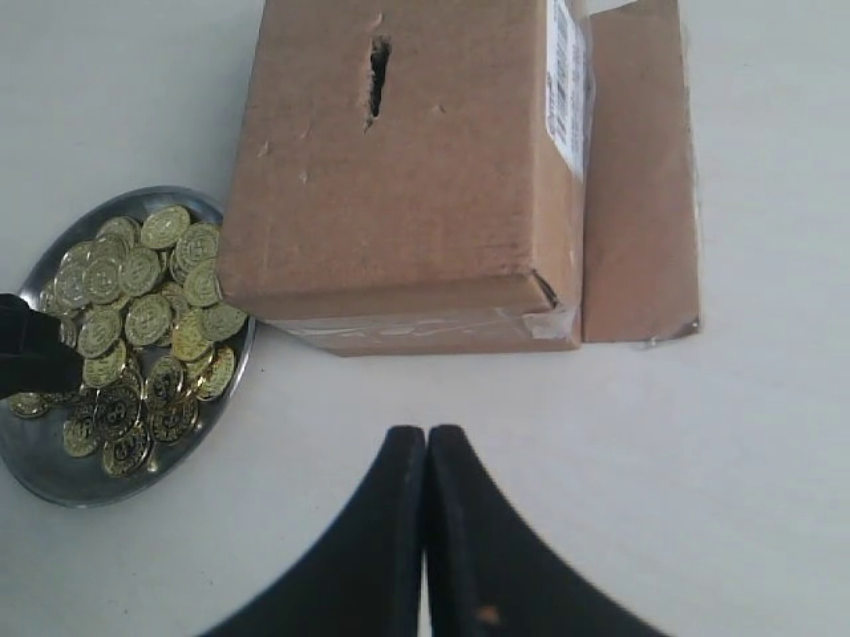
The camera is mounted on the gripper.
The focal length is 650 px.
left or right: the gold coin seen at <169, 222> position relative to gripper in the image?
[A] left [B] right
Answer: [A]
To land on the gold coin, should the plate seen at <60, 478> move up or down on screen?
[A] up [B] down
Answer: [A]
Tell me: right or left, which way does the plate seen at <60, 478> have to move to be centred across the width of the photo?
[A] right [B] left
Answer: [A]
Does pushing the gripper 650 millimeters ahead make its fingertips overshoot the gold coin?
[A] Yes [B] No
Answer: [A]
